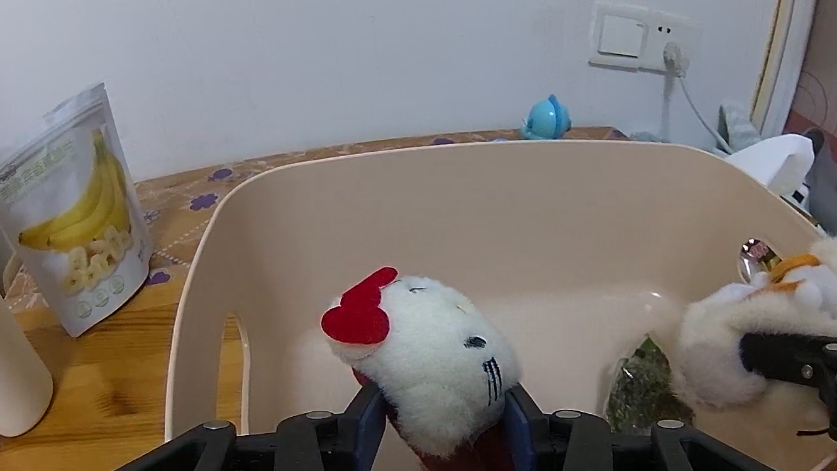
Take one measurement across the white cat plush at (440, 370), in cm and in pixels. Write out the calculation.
Physical span ~ 6.4 cm
Endpoints: (365, 279), (487, 428)
Span in the image = sqrt((487 - 365)**2 + (428 - 279)**2) = 193 px
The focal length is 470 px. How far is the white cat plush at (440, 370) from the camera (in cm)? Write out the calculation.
Depth = focal length * physical span / span in the image = 470 * 6.4 / 193 = 15.6 cm
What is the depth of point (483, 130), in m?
0.561
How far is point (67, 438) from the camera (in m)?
0.211
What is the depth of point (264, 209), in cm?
21.4
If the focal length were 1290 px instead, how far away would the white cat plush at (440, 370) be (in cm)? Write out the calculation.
Depth = focal length * physical span / span in the image = 1290 * 6.4 / 193 = 42.8 cm
